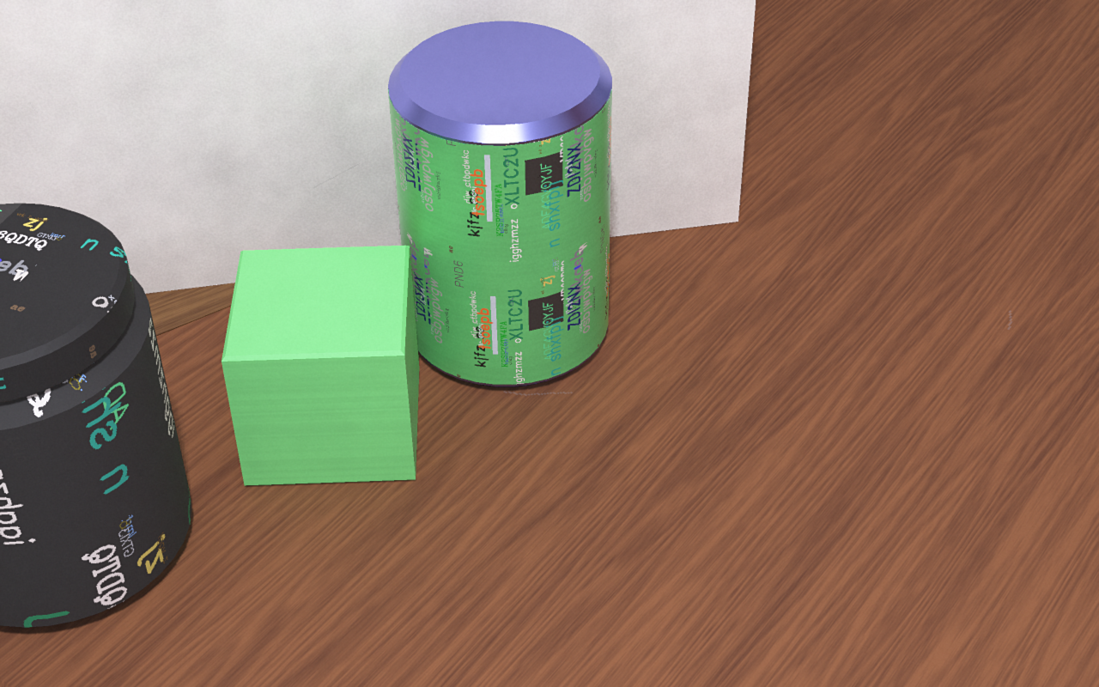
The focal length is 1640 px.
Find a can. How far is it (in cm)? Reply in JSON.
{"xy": [505, 198], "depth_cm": 52.6}
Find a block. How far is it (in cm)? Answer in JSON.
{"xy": [324, 365], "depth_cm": 51.3}
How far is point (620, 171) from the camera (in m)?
0.632
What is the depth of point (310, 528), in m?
0.532
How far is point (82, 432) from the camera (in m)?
0.457
